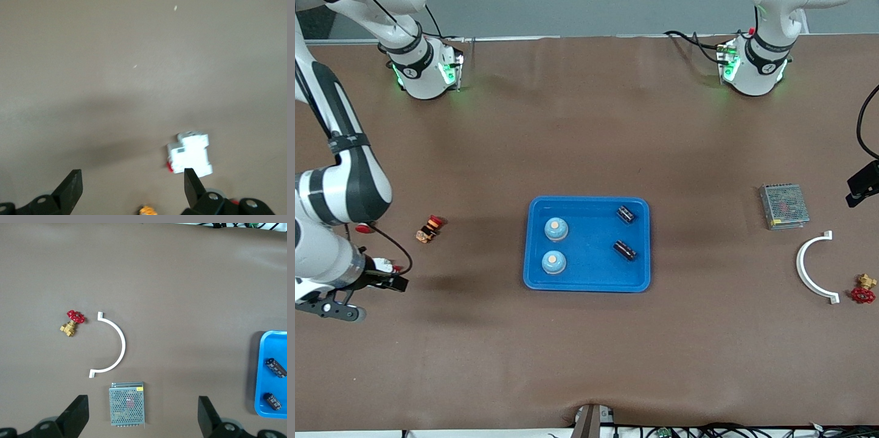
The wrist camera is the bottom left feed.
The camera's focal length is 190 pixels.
left or right of the jaws: the white curved bracket at pixel (123, 344)
Tell me briefly.
Left for the white curved bracket at pixel (123, 344).
Wrist camera view: which way, up or down, to aim the gripper at the red handwheel at pixel (80, 319)? Tell me briefly.
Up, in the camera frame.
Compute the lateral displacement of the red handwheel at pixel (80, 319) from the center of the fingertips. Tell me briefly.
Close to 20.5cm to the left.
How far does the perforated metal power supply at pixel (127, 405) sit from the gripper fingertips? Tell me briefly.
40.5cm in a straight line.
Along the approach vector, what's the offset from the TCP to the red handwheel at pixel (80, 319)? Tell me briefly.
Approx. 37.7cm.
